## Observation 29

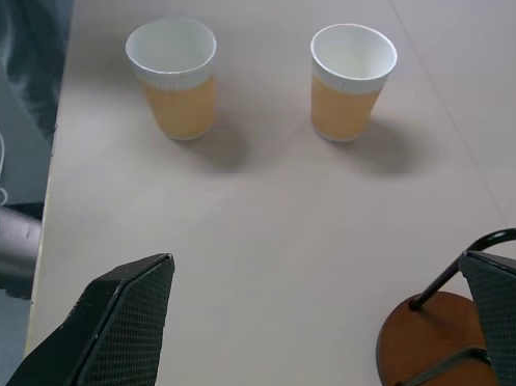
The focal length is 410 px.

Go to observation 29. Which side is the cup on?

left

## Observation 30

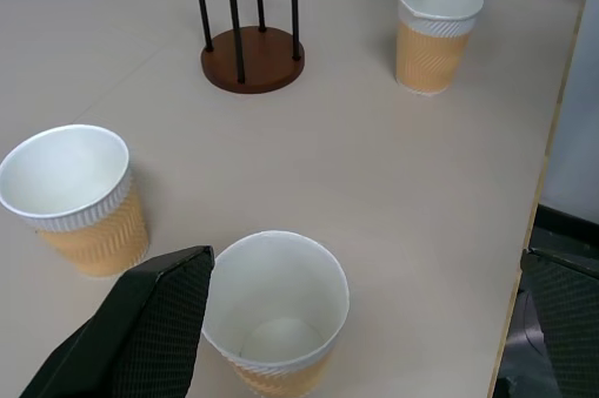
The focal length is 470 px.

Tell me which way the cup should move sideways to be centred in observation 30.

right

